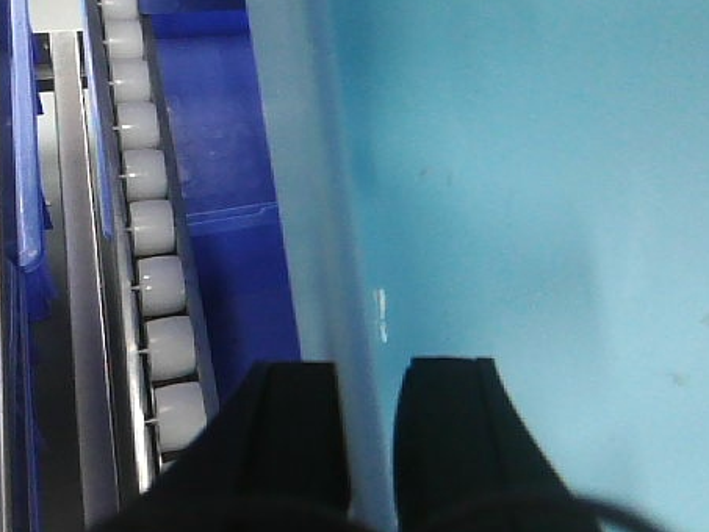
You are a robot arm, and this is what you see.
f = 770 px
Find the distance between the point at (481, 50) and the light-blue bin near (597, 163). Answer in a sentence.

Measured in 3D, the distance from the point at (481, 50) to the light-blue bin near (597, 163) is 4.5 centimeters.

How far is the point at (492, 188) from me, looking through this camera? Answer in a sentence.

The distance from the camera to the point at (492, 188) is 21.3 centimeters.

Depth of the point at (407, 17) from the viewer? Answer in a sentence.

From where the picture was taken, the point at (407, 17) is about 21.3 centimeters away.

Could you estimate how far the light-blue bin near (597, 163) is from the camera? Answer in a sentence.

The light-blue bin near (597, 163) lies at roughly 21.3 centimeters from the camera.

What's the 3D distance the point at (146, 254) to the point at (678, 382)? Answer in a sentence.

The Euclidean distance from the point at (146, 254) to the point at (678, 382) measures 29.2 centimeters.

